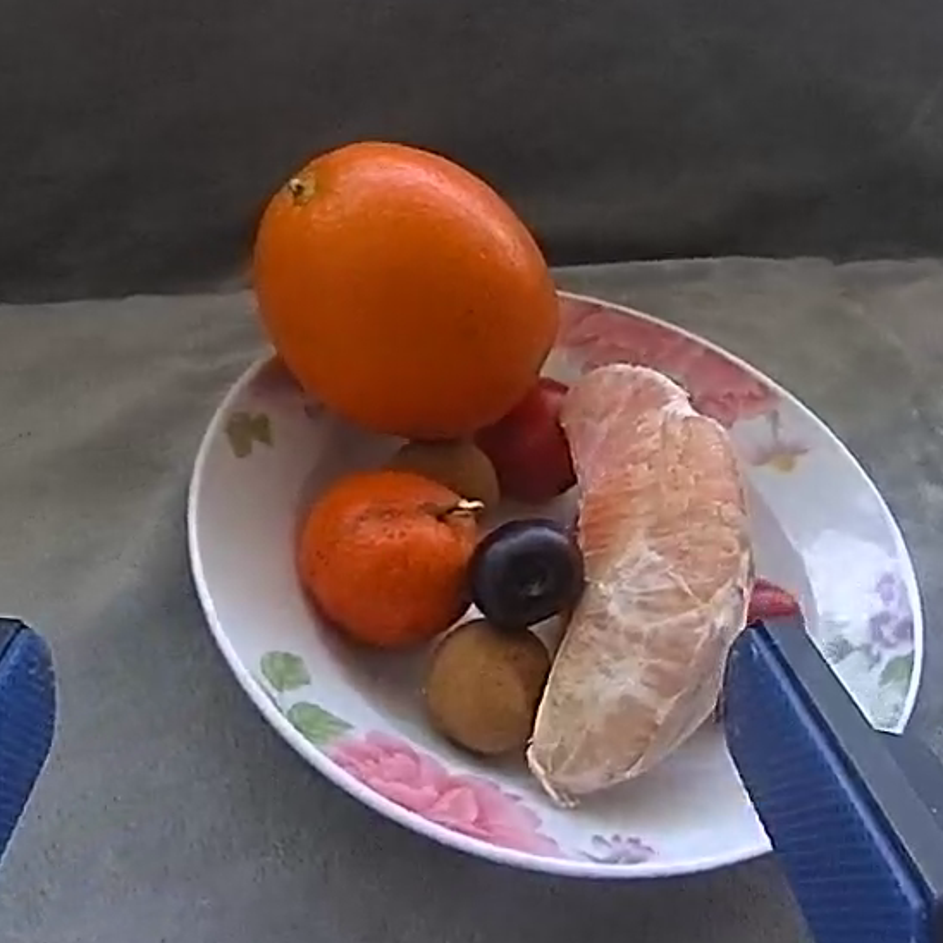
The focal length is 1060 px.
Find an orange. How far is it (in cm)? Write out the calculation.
Location: (405, 296)
Edges: (319, 159), (486, 422)
Apparent size = √((486 − 319)² + (422 − 159)²) = 312 px
Real size ≈ 7.1 cm
Depth = focal length × real size / apparent size = 1060 × 7.1 / 312 = 24.1 cm
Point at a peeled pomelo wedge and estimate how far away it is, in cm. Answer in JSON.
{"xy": [634, 684], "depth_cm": 19.2}
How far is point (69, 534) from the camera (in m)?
0.245
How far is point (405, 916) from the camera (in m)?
0.188
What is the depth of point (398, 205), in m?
0.224
